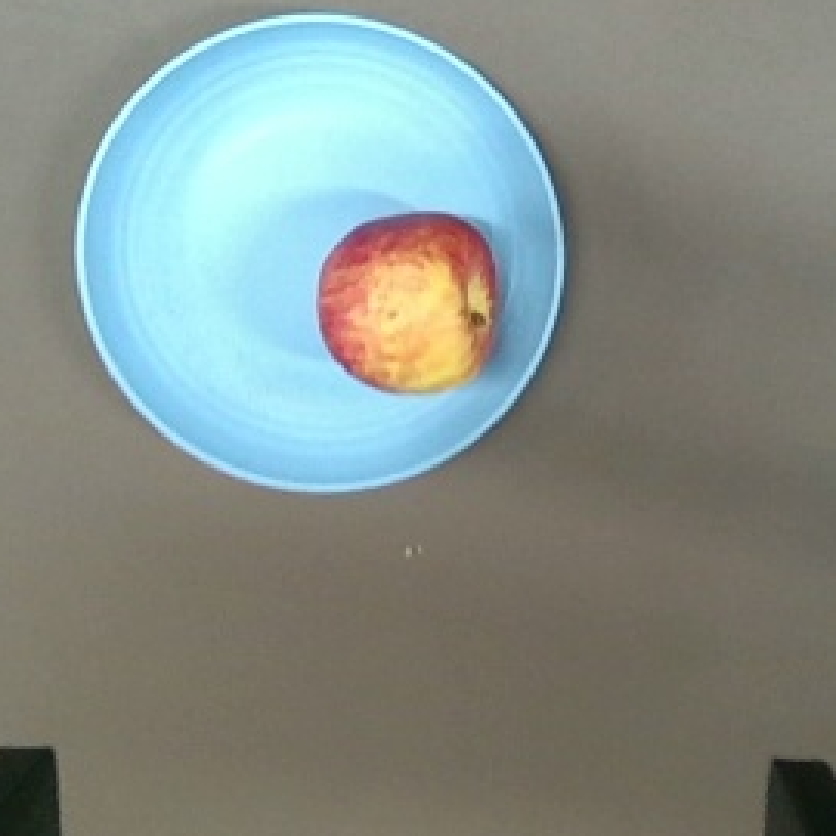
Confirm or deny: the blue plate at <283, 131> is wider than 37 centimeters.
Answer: no
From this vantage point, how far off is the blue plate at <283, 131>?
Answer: about 49.5 centimeters
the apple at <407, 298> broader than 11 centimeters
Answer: no
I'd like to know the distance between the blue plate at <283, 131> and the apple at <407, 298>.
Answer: about 10.0 centimeters
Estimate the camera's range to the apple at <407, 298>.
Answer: about 45.2 centimeters
